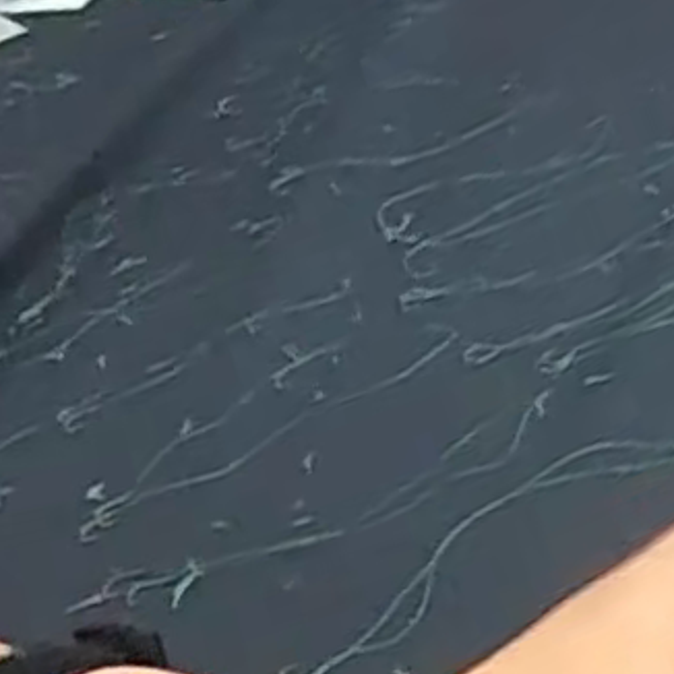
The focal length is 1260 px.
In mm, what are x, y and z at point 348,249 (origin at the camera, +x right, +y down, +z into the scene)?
(5, -36, 515)

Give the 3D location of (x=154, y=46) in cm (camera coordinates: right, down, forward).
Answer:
(-10.2, -16.2, 69.6)

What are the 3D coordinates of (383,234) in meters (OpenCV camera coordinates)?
(0.019, -0.043, 0.523)

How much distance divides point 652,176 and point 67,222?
25.5 cm

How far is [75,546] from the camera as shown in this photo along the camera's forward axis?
0.400m

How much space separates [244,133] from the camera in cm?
60.1

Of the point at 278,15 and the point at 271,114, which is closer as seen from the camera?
the point at 271,114

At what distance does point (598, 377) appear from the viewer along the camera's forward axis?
433 mm

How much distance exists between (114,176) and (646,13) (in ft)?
1.012

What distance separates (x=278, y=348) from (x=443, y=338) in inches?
2.39

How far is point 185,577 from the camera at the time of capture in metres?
0.380

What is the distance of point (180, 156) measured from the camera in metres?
0.589

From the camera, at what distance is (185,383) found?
0.450 metres

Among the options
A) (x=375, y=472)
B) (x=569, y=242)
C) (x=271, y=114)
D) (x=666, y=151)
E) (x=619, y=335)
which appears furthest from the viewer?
(x=271, y=114)

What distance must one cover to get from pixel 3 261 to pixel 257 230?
10.9 centimetres

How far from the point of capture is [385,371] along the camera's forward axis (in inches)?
17.68

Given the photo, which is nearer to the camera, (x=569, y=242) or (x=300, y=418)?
(x=300, y=418)

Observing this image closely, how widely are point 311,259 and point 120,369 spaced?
0.092m

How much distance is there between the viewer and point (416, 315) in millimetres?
475

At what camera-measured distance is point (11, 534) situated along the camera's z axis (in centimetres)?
40.8

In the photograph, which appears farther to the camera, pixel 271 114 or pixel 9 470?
pixel 271 114

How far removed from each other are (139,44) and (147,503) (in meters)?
0.363

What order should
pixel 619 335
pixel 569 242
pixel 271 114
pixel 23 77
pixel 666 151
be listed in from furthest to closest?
pixel 23 77 > pixel 271 114 > pixel 666 151 > pixel 569 242 > pixel 619 335
